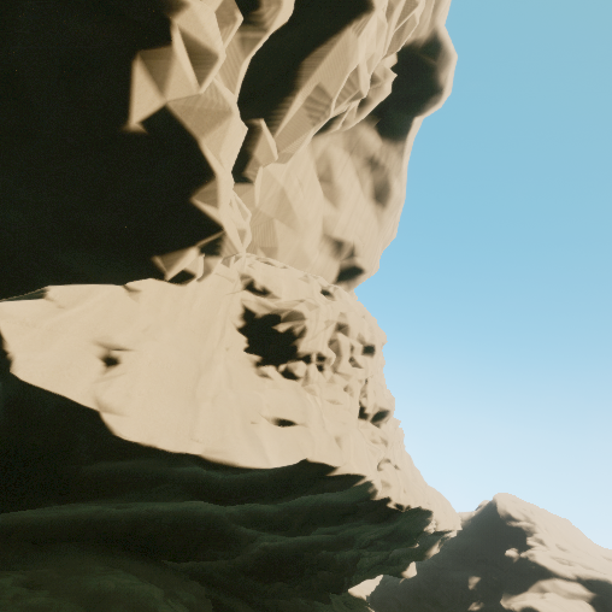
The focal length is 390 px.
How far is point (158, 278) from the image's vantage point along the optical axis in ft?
37.1

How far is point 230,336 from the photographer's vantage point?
12.2 metres

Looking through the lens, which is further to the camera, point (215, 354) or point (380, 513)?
point (380, 513)

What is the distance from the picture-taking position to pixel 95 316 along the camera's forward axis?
8541 mm

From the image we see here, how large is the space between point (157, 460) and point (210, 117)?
8.49m

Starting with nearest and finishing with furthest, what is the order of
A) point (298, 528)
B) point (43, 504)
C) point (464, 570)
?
1. point (43, 504)
2. point (298, 528)
3. point (464, 570)

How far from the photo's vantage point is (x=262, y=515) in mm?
13005

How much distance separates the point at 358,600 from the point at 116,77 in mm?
34109

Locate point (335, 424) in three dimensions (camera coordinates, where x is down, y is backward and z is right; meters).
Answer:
(3.44, -10.81, 0.87)

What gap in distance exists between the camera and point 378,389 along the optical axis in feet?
49.4

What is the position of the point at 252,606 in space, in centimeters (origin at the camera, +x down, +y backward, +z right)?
(1622, -1980, -286)

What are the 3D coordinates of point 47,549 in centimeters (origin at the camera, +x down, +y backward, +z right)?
(824, -1304, -864)

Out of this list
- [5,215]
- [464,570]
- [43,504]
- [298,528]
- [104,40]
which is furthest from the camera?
[464,570]

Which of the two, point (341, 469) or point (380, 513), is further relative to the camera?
point (380, 513)

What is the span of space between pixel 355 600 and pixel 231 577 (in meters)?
13.9

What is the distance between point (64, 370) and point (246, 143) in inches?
466

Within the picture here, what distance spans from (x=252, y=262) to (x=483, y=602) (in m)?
55.7

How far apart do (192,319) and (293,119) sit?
9.79 meters

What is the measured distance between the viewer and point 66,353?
6.87 m

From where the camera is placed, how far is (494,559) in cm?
5226

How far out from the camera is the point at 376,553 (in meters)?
20.4

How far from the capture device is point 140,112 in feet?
31.8

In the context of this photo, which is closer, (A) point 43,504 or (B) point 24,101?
(A) point 43,504
